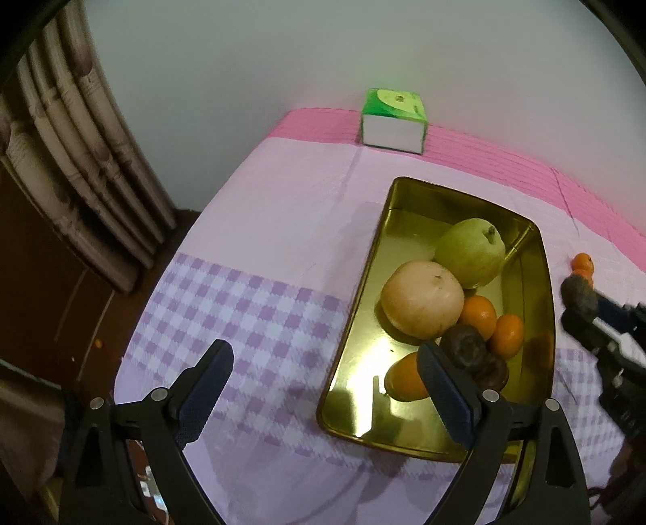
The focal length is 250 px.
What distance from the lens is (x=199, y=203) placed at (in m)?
0.851

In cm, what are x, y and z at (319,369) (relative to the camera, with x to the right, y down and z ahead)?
(-0.4, 7.7, 18.7)

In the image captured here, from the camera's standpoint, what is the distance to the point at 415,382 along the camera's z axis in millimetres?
148

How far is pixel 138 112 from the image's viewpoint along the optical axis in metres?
0.494

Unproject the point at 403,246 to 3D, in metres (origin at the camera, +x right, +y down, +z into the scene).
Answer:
(0.080, -0.026, 0.240)

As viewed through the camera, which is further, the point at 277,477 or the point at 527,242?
the point at 527,242

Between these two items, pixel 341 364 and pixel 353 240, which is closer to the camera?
pixel 341 364

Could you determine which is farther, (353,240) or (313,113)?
(313,113)

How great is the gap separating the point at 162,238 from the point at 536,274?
1147 millimetres

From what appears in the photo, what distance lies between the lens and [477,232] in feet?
0.563

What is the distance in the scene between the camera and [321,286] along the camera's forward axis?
224 millimetres

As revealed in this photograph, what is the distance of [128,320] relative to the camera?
76.2cm

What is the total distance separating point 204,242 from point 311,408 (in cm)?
20.7

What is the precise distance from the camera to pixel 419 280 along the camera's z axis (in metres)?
0.169

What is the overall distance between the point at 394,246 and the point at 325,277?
7.7 cm

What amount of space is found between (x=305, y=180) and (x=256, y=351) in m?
0.213

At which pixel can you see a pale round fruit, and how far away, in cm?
[422, 304], 16.3 cm

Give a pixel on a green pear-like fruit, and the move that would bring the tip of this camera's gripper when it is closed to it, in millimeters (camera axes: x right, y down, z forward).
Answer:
(470, 252), offset (115, -51, 40)

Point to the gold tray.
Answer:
(541,291)

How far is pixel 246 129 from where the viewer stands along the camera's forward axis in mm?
515
